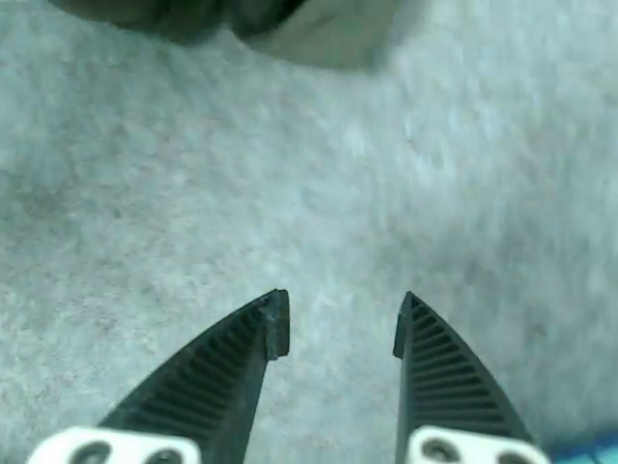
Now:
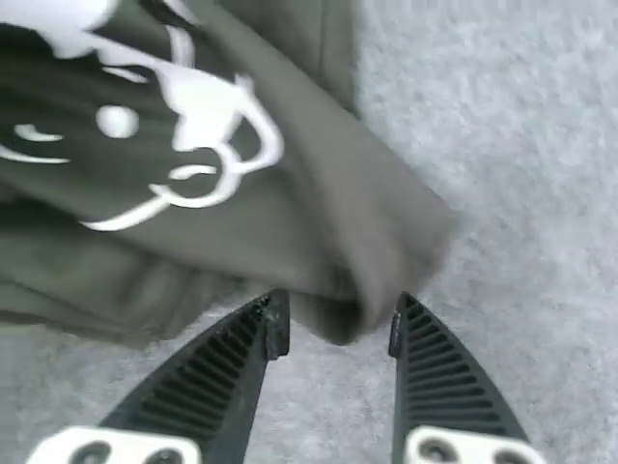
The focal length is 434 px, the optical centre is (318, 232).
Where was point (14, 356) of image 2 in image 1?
[61, 90]
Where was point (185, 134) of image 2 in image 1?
out of view
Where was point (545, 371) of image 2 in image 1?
[591, 22]
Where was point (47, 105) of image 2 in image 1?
out of view
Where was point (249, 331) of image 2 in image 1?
on the gripper
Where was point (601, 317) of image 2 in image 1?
out of view
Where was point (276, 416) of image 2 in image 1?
[320, 115]
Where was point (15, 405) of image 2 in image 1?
[74, 141]
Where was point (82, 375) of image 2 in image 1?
[127, 99]
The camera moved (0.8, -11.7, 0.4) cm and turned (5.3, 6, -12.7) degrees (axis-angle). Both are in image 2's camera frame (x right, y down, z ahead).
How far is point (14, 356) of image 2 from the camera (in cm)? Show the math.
Match in image 1: (61, 90)
Lens distortion: small
Corrected for the turn = (61, 90) rotated by (-5.3, -6, 12.7) degrees = (41, 66)
Shift in y = 66 - 356 = -290 px
Pixels from centre = 66 - 232 = -166 px
Depth = (focal length × move down - pixels from centre × move ahead) / shift = (434 × (-11.7) - (-166) × 0.4) / (-290) = (-5077.8 - (-66.4)) / (-290) = -5011.4 / (-290) = 17.3 cm
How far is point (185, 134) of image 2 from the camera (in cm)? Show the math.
Match in image 1: out of view, so can't triangulate
Depth ≈ 13.8 cm
